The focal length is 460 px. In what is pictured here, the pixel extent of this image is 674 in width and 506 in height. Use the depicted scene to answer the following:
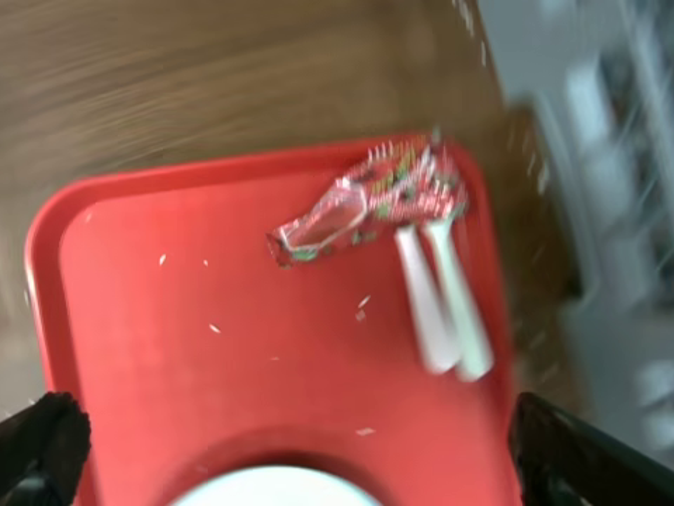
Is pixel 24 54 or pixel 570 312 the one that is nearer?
pixel 24 54

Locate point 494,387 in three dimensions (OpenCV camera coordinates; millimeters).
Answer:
(112, 96, 335)

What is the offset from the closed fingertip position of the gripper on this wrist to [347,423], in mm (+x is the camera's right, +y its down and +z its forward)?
(16, 83, 220)

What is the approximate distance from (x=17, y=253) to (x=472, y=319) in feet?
0.99

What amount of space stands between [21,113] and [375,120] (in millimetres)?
230

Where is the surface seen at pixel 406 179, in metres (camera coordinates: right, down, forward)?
(0.045, -0.048, 0.305)

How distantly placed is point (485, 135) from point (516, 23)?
7.5cm

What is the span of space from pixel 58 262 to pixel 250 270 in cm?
12.0

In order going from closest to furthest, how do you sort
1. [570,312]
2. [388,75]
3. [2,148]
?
[2,148], [388,75], [570,312]

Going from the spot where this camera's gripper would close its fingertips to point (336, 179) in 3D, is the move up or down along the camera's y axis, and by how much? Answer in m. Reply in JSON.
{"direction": "up", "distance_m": 0.084}

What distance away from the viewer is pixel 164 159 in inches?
11.34

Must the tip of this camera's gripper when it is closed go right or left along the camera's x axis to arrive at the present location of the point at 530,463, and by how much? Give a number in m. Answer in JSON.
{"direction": "right", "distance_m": 0.046}

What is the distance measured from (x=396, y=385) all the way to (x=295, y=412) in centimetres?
7.3

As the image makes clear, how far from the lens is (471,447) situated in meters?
0.33

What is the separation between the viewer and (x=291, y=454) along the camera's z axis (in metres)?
0.31

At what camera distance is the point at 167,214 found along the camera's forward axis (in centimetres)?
28.5

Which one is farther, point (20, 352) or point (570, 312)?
point (570, 312)

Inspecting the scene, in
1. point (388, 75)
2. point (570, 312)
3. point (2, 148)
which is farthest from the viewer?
point (570, 312)

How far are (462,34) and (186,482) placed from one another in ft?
1.19

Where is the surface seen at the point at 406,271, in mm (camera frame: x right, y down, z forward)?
(47, 13, 319)

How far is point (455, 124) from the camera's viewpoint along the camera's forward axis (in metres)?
0.33

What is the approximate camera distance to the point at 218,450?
0.969 ft

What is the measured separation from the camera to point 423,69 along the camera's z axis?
12.87 inches

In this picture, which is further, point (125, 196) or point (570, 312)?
point (570, 312)

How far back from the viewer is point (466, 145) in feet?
1.10

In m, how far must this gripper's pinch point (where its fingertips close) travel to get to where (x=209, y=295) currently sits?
0.21

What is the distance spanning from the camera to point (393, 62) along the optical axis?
322 millimetres
